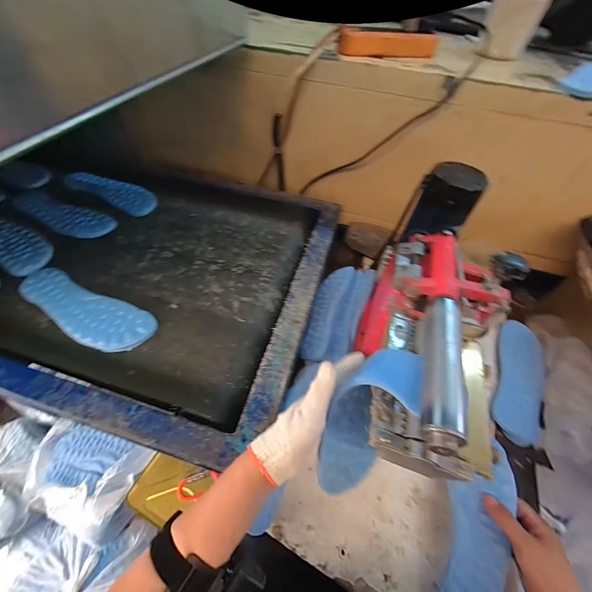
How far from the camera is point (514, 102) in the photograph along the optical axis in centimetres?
46.9

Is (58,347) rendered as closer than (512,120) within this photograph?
Yes

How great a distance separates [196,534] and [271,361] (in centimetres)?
21.3

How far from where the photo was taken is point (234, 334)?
1.505 ft

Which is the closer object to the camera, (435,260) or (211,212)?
(435,260)

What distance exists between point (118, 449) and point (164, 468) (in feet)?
0.493

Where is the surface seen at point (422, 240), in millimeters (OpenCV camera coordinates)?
(193, -84, 423)

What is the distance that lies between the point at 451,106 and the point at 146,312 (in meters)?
0.653

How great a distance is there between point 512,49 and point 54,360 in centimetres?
96.3

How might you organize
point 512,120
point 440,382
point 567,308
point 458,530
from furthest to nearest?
point 567,308 → point 512,120 → point 458,530 → point 440,382

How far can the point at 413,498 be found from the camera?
0.424 metres

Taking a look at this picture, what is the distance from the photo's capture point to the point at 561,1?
56.4 cm

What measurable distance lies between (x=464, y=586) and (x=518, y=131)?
69.2 cm

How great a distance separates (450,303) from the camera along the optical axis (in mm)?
333

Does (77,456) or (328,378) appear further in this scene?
(77,456)

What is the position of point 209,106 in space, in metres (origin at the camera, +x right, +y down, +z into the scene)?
(-0.184, -0.405, 0.594)

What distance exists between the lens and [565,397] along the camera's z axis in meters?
0.496

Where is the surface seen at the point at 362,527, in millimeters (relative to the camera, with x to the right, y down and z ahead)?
(96, 334, 401)

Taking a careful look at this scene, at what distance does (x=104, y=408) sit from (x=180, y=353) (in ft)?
0.381

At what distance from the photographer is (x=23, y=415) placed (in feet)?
2.699

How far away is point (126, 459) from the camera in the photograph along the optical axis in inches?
23.78

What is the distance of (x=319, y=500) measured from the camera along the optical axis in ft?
1.367

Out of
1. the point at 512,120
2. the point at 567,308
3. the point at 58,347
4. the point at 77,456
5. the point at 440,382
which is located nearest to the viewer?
the point at 440,382
